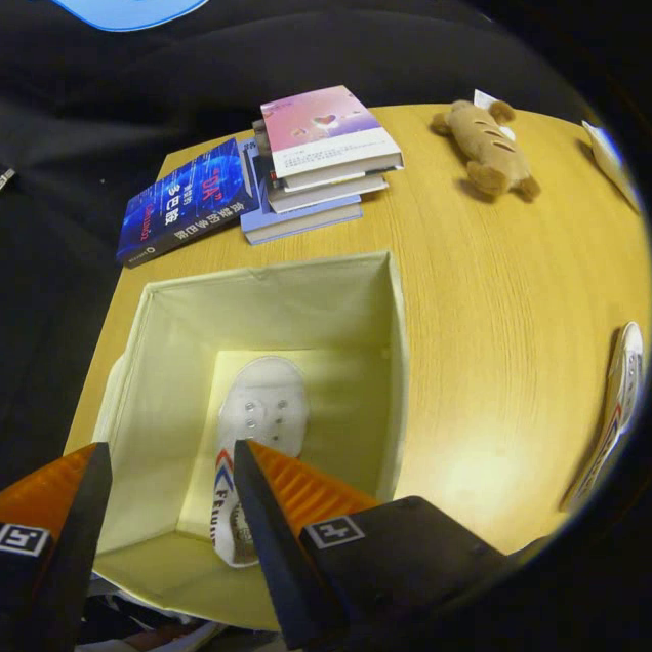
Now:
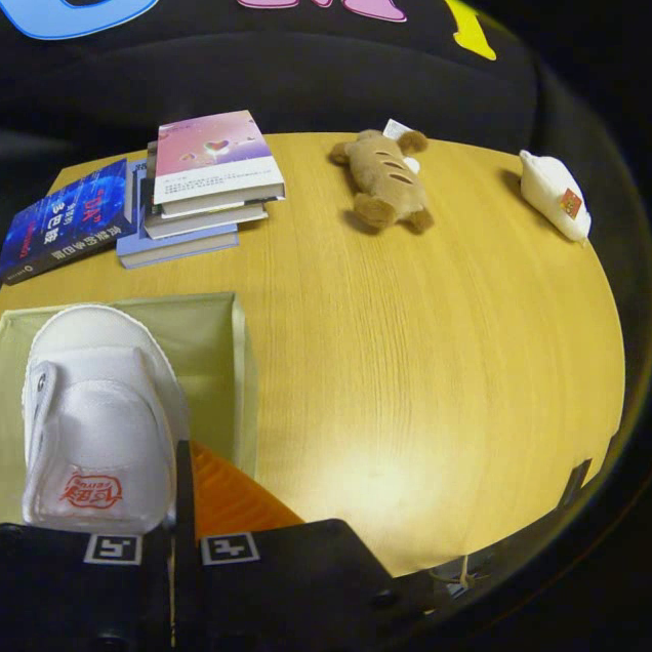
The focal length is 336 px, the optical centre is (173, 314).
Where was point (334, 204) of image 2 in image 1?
[447, 173]
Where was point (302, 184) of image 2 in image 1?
[412, 154]
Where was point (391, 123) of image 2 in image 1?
[477, 94]
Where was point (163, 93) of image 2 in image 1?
[251, 76]
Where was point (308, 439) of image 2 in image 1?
[443, 414]
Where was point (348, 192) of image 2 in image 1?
[457, 161]
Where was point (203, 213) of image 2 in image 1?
[325, 185]
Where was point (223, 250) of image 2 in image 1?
[349, 222]
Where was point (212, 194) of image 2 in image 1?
[333, 165]
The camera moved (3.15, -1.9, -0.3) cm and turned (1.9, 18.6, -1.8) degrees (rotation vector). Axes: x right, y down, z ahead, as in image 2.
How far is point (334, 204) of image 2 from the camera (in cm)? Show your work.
Match in image 1: (447, 173)
Lens distortion: too large to triangulate
Depth by eye ~ 41.9 cm
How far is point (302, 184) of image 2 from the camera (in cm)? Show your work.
Match in image 1: (412, 154)
Lens distortion: too large to triangulate
Depth by eye ~ 45.7 cm
